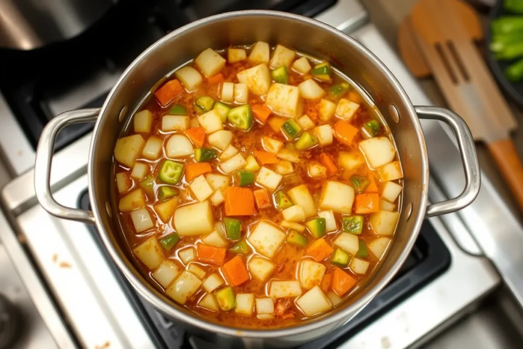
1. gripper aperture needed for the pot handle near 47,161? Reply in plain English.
74 mm or so.
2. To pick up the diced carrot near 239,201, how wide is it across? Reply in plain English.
It measures about 27 mm.
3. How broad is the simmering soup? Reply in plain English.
About 237 mm, judging by the image.
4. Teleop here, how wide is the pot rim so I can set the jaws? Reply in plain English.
About 236 mm.
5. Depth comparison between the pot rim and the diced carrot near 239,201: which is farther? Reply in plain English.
The diced carrot lies farther out.
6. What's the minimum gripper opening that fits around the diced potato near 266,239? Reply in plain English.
It measures about 25 mm.
